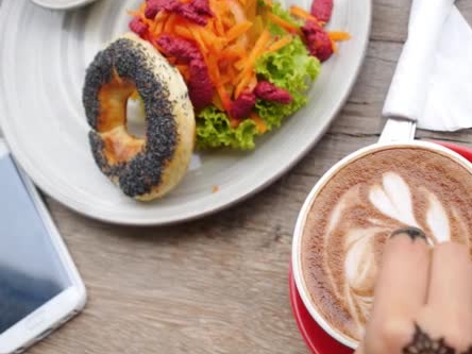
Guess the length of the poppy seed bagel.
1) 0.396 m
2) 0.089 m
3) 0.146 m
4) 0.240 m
2

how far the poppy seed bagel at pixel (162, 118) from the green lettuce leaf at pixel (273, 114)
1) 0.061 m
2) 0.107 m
1

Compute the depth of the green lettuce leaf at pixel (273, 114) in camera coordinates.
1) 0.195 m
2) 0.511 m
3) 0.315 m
2

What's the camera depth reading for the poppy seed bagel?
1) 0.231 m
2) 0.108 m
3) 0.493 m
3

